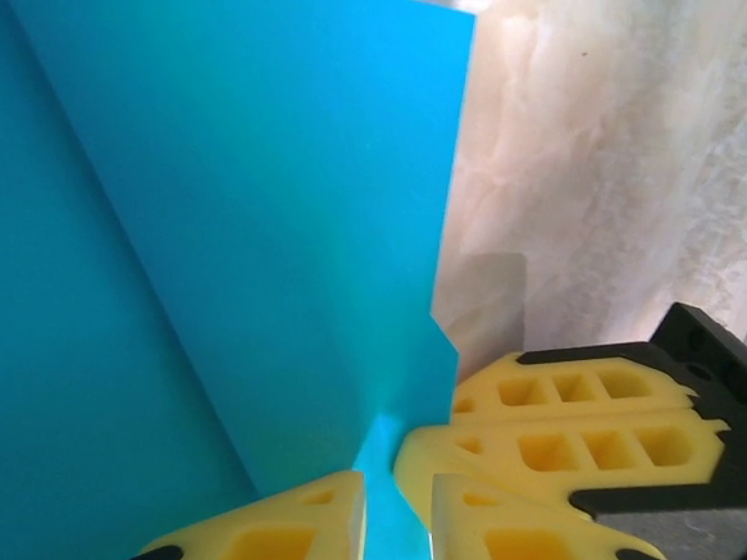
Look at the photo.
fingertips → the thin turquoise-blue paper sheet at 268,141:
7cm.
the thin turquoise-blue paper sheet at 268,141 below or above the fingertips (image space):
Above.
